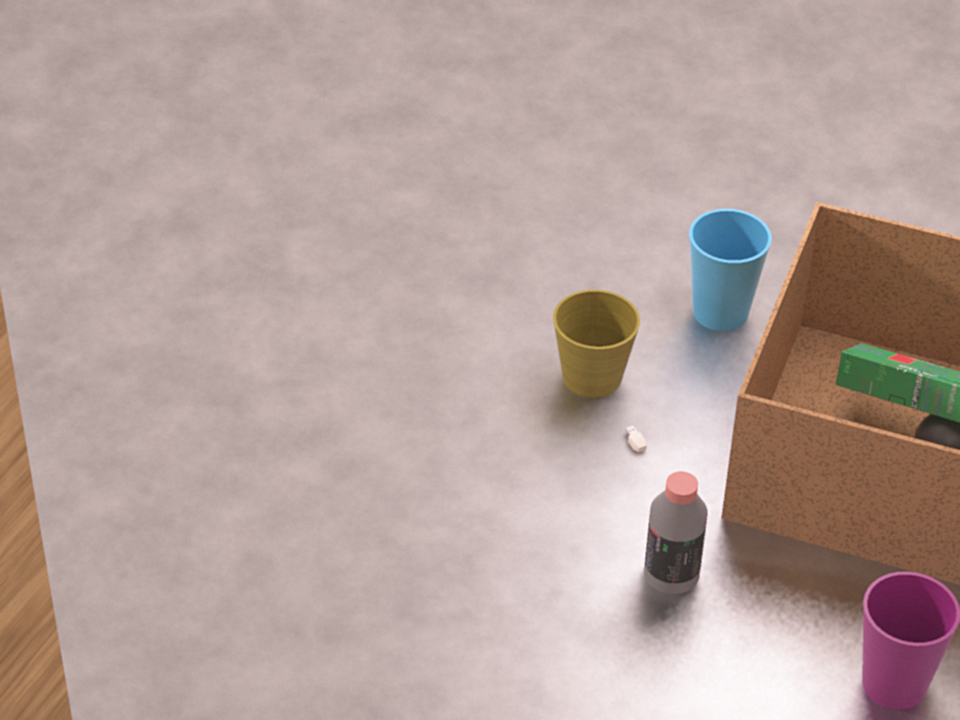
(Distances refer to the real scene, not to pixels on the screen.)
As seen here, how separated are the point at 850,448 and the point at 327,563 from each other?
50.8cm

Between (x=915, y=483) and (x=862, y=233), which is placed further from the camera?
(x=862, y=233)

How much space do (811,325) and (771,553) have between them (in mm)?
325

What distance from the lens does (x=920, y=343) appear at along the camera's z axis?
2437 mm

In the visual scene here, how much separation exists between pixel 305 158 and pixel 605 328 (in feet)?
1.515

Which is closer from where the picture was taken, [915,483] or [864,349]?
[915,483]

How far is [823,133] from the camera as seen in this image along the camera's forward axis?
8.929ft

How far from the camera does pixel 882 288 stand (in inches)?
94.72

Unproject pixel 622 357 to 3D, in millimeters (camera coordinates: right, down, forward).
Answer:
(145, -3, 2359)

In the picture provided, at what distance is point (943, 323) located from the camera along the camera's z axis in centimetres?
240.8

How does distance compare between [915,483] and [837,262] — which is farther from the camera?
[837,262]

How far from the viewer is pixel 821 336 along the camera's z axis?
2.467 m

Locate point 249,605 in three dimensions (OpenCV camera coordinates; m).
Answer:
(-0.217, 0.231, 2.190)

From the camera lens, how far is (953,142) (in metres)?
2.714

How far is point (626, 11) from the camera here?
2.889m

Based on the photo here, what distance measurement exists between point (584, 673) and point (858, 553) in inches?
12.10

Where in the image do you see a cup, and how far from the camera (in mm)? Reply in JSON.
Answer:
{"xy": [910, 621], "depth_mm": 2124}

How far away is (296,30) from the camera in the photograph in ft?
9.341
